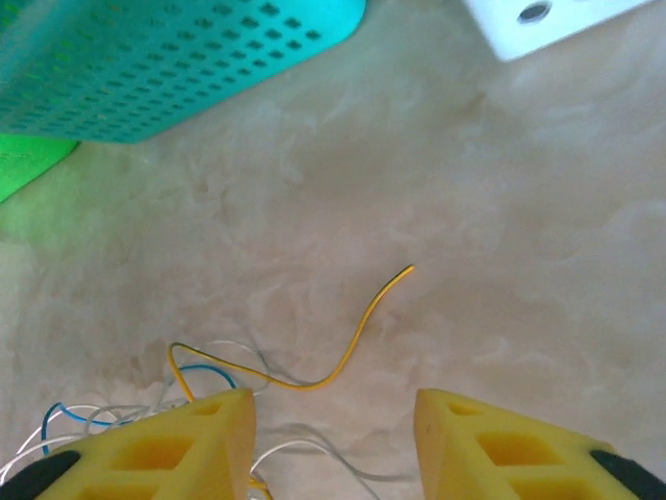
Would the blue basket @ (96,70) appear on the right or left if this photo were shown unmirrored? left
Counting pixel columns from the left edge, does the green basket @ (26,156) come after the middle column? no
